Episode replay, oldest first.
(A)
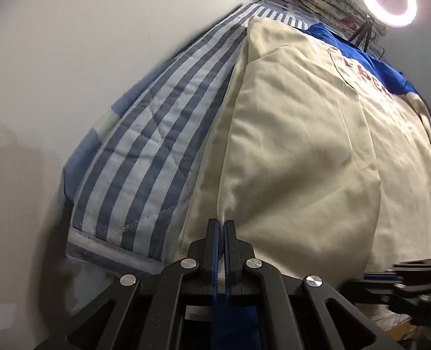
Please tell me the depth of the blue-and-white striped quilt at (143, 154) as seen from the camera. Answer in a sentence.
The blue-and-white striped quilt at (143, 154) is at a depth of 158 millimeters.
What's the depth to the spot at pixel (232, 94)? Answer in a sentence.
The distance between the lens and the spot at pixel (232, 94) is 199 millimeters.
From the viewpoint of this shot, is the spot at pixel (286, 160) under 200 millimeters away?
Yes.
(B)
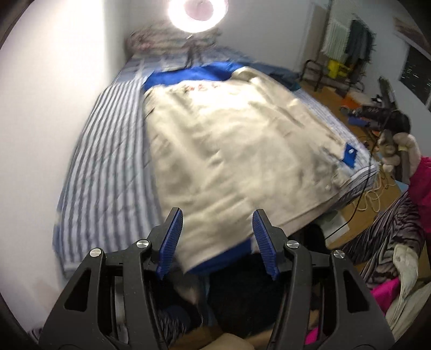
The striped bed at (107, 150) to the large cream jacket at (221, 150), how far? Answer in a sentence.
The striped bed at (107, 150) and the large cream jacket at (221, 150) sit about 289 millimeters from each other.
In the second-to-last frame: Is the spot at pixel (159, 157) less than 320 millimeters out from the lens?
Yes.
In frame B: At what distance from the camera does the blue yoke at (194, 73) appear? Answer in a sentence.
Looking through the camera, the blue yoke at (194, 73) is about 656 millimeters away.
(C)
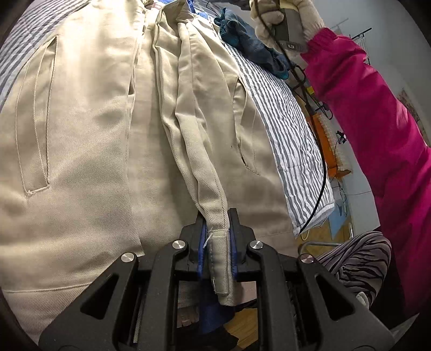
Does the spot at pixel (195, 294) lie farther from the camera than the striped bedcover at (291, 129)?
No.
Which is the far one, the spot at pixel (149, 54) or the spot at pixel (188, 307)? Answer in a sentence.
Checking the spot at pixel (149, 54) against the spot at pixel (188, 307), the farther from the camera turns out to be the spot at pixel (149, 54).
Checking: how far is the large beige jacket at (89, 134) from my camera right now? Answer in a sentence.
Along the camera's viewing axis, the large beige jacket at (89, 134) is 95 millimeters out.
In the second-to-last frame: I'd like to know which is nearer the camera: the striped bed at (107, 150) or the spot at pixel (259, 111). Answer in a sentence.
Weighing the striped bed at (107, 150) against the spot at pixel (259, 111) for camera distance, the nearer is the striped bed at (107, 150).
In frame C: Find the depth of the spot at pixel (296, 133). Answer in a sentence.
The image puts the spot at pixel (296, 133) at a depth of 425 millimeters.
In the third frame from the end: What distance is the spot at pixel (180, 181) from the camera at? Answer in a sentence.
The z-distance from the camera to the spot at pixel (180, 181) is 155 millimeters.
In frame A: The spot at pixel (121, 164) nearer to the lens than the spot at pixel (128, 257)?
No.
